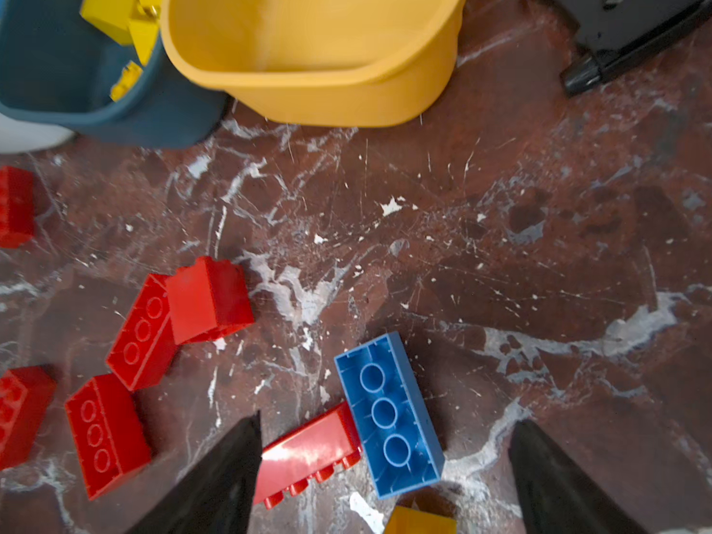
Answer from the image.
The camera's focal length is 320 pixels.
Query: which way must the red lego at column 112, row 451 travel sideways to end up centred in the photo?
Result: right
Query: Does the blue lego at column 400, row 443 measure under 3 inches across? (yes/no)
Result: Yes.
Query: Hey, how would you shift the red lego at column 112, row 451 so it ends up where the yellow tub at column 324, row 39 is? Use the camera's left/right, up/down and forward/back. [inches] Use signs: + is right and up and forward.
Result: 5.2, 10.0, 0.5
